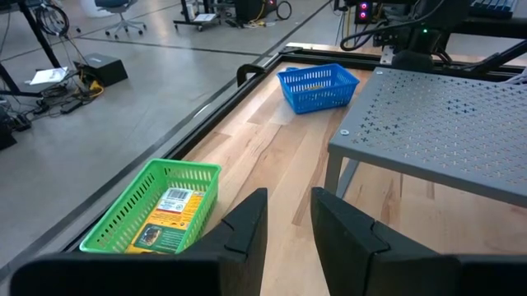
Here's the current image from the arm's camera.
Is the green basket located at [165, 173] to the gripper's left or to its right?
Left
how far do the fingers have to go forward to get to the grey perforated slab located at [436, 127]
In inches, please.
6.9 in
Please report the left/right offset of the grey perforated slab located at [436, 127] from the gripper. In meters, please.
Right: 0.171 m
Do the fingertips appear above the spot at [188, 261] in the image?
Yes
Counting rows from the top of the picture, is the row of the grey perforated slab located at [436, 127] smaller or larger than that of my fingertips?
Smaller
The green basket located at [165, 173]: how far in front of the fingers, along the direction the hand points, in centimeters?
26.3 cm
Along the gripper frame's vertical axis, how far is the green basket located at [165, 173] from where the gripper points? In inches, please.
Down: 4.4 in
